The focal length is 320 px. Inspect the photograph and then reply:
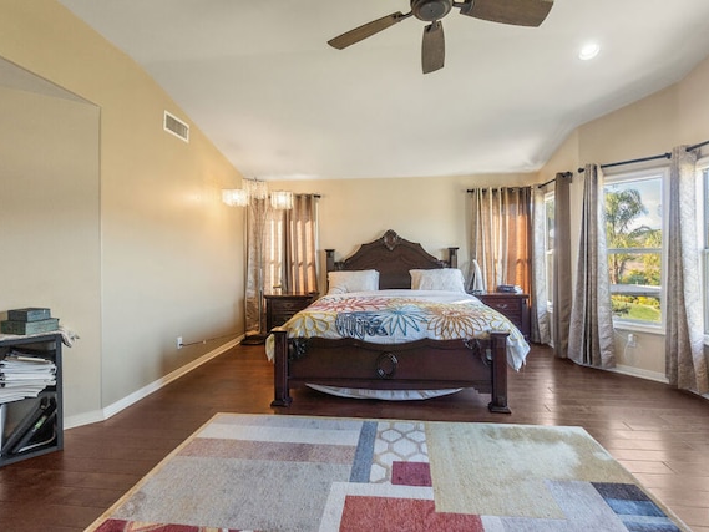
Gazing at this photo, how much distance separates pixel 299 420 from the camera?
2.34 metres

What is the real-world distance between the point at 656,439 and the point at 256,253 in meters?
4.56

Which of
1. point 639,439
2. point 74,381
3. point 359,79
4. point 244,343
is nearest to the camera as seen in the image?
point 639,439

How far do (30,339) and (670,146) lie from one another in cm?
510

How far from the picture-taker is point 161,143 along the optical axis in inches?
124

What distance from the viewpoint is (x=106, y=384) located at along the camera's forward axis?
2560 mm

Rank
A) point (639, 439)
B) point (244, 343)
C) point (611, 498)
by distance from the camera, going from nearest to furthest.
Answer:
point (611, 498) < point (639, 439) < point (244, 343)

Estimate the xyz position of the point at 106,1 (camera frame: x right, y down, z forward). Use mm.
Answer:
(-1634, -1751, 2249)

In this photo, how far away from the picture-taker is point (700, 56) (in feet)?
8.08

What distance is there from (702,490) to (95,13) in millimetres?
4601

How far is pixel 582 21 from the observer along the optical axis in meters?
2.24

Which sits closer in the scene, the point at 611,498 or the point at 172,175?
the point at 611,498

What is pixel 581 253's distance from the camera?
329cm

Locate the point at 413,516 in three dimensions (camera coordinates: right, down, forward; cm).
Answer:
(26, 111, 142)

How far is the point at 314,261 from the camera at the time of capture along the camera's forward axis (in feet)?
15.8

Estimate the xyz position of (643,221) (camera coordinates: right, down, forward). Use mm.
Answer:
(2918, -451, 3096)

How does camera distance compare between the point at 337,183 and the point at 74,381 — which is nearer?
the point at 74,381

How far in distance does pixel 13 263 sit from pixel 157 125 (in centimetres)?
161

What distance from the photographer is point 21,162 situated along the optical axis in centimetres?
227

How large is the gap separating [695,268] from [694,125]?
122cm

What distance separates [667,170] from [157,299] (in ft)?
16.0

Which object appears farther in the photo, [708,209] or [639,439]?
[708,209]

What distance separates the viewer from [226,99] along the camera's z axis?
3289 mm
